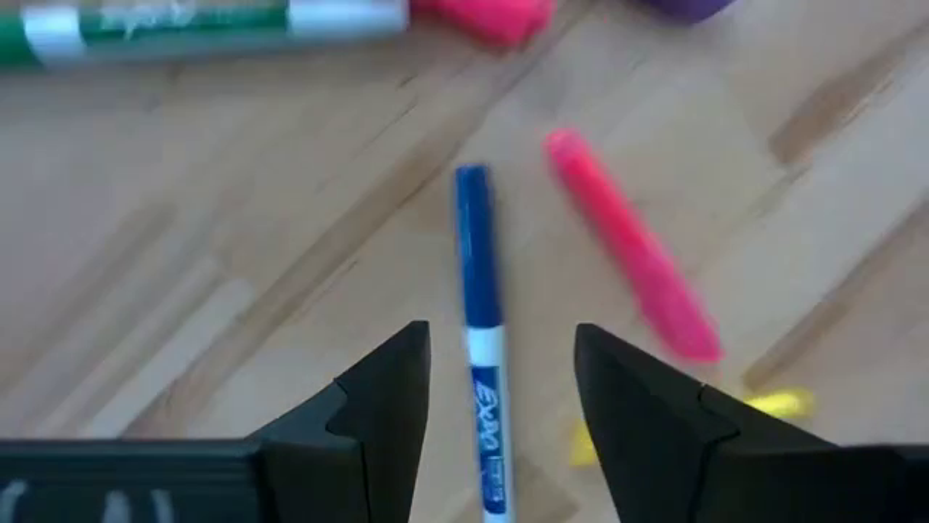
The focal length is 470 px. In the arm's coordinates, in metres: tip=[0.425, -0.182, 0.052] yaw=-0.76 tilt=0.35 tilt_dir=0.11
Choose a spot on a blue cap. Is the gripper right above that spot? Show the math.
Blue cap: pixel (478, 320)
Spot straight below the gripper: (481, 324)
Offset right in the picture ≈ -0.001 m
Offset up in the picture ≈ 0.001 m
Picture right, in the arm's axes = (cos(yaw), sin(yaw)) = (cos(-0.76), sin(-0.76)) = (0.725, -0.689)
Picture up, in the arm's axes = (-sin(yaw), cos(yaw)) = (0.689, 0.725)
Move = offset right × picture right + offset up × picture up = -0.001 × (0.725, -0.689) + 0.001 × (0.689, 0.725) = (0.000, 0.001) m
Goal = tip + move = (0.425, -0.182) + (0.000, 0.001) = (0.425, -0.181) m
Length of the move = √(0.000² + 0.001²) = 0.001 m
Lined up (within 0.02 m)? 0.001 < 0.02, so yes
